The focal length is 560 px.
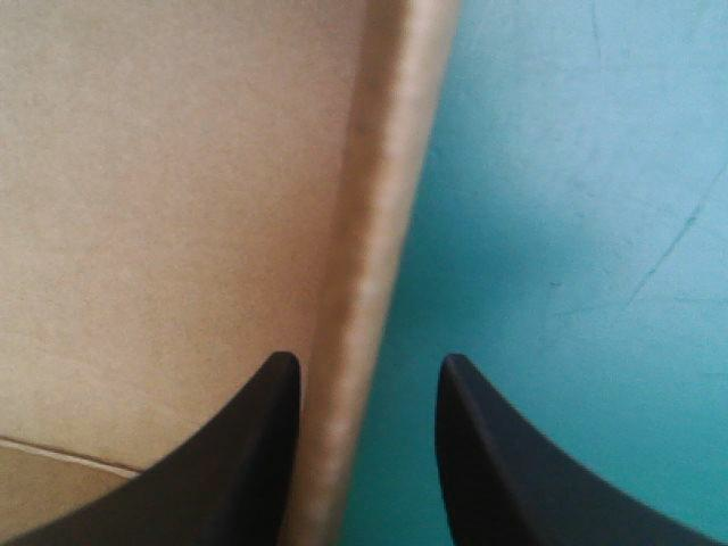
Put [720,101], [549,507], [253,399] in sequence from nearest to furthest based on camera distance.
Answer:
[549,507], [253,399], [720,101]

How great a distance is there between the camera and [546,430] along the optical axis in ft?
0.530

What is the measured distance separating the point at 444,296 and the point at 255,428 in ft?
0.257

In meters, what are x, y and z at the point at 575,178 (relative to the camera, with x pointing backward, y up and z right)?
(-0.141, 0.017, 0.053)

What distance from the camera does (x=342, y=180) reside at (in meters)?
0.143

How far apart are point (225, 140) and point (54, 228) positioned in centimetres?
5.4

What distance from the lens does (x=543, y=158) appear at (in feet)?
0.460

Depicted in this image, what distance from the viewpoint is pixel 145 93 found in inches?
5.58

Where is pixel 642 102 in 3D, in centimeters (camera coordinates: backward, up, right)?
(-13.4, 3.4, 6.6)

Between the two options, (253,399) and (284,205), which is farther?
(284,205)

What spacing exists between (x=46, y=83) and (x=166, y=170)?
0.117ft

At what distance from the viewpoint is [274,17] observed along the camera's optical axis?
0.443 ft

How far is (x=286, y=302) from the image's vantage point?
155 millimetres

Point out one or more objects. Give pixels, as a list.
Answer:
- wall (381, 228)

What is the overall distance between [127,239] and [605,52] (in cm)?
12.9

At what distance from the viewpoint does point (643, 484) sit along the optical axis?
0.163 meters

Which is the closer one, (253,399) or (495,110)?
(253,399)

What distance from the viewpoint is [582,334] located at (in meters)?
0.153
